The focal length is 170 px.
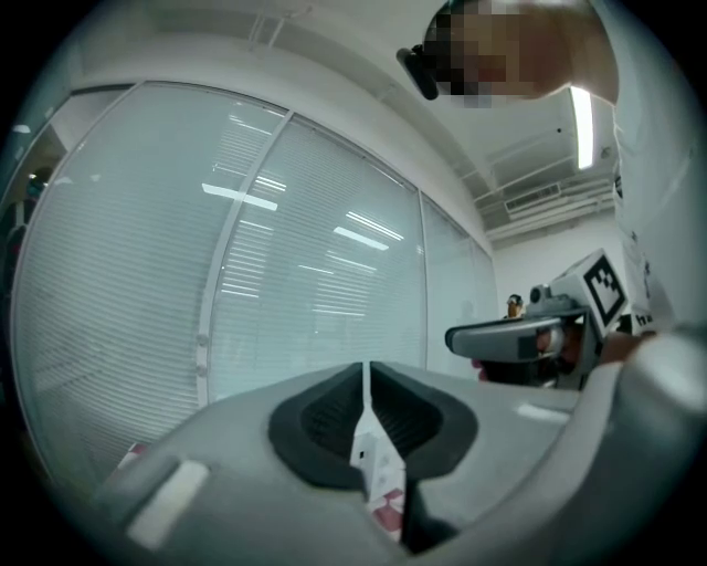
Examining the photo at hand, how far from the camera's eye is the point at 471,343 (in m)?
0.125

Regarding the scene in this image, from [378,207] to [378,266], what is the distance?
0.428 meters

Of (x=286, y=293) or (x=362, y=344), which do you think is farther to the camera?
(x=362, y=344)

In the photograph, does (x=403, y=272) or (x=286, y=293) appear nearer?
(x=286, y=293)

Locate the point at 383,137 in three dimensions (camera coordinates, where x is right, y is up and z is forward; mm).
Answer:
(273, 1368, 1278)

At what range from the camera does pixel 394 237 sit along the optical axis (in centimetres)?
110.1

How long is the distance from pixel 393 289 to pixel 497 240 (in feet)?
10.992

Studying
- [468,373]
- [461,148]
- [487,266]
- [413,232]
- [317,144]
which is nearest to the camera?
[317,144]

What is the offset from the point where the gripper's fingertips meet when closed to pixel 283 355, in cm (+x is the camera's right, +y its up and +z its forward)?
(-29.8, -24.5, 50.2)

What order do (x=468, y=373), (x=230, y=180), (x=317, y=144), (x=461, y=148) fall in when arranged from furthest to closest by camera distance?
(x=461, y=148) → (x=468, y=373) → (x=317, y=144) → (x=230, y=180)

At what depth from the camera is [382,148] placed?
4.004 feet

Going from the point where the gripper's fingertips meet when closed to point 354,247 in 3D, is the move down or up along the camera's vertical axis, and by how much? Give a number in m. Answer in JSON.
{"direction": "up", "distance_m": 0.243}

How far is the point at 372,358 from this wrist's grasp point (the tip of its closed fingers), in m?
0.810

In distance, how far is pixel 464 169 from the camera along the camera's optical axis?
2241 mm

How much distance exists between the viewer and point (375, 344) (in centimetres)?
86.2

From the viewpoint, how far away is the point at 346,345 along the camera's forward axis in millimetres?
772

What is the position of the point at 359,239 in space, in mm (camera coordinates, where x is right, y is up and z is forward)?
(26, 241, 928)

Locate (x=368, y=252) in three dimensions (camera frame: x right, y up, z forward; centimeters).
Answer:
(7.7, 16.8, 94.7)

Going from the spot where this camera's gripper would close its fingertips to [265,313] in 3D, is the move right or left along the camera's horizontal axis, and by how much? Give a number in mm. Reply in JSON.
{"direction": "left", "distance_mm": 361}

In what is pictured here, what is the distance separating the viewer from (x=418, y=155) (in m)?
1.600

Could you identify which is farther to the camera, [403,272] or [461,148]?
[461,148]

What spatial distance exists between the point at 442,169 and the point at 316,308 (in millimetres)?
2557

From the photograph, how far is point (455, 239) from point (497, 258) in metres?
1.945

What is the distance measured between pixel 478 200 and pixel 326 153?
3233 mm

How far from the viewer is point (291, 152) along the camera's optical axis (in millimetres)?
762

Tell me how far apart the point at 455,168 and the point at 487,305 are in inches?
91.14

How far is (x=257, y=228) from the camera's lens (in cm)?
63.4
